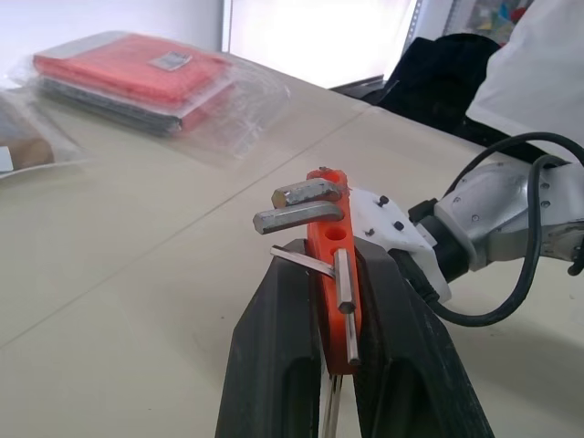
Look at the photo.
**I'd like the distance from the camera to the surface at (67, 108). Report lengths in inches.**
The depth is 19.0 inches.

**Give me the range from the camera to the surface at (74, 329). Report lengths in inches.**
Looks like 9.5 inches.

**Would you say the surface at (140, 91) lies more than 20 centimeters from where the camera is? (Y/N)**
Y.

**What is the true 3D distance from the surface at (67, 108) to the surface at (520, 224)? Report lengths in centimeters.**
roughly 53.9 centimeters

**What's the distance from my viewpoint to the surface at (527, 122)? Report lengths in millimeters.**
That's 630 millimeters.

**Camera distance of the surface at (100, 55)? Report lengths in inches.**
I'd estimate 19.3 inches.

